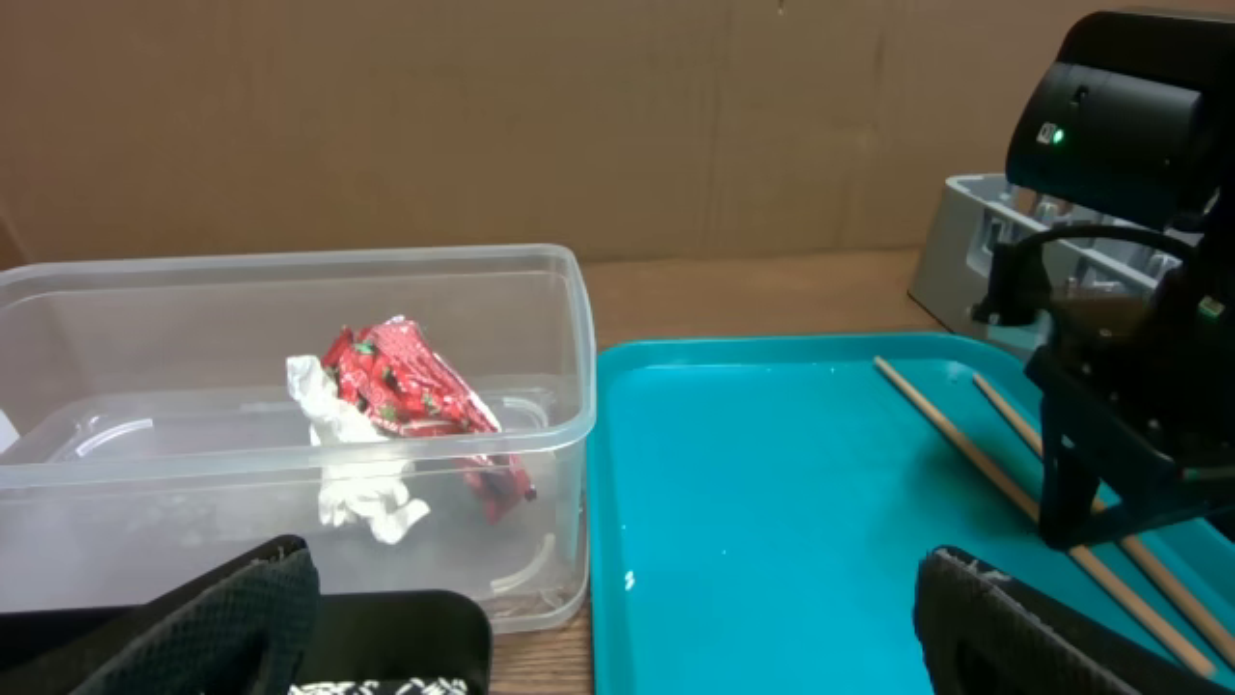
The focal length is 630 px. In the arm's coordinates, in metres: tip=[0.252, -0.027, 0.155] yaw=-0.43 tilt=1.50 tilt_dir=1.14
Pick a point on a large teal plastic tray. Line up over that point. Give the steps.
Large teal plastic tray: pixel (782, 485)
Where the gripper would land: below the image
Offset right in the image ≈ 0.093 m
Offset up in the image ≈ 0.195 m
Image right, in the arm's axes = (cos(yaw), sin(yaw)) = (cos(-0.43), sin(-0.43)) = (0.909, -0.417)
Image up, in the arm's axes = (-sin(yaw), cos(yaw)) = (0.417, 0.909)
Move = offset right × image right + offset up × image up = 0.093 × (0.909, -0.417) + 0.195 × (0.417, 0.909) = (0.166, 0.138) m
Goal = tip + move = (0.252, -0.027) + (0.166, 0.138) = (0.418, 0.111) m
Length of the move = √(0.166² + 0.138²) = 0.216 m
Already lined up (within 0.02 m)? 0.216 ≥ 0.02, so no
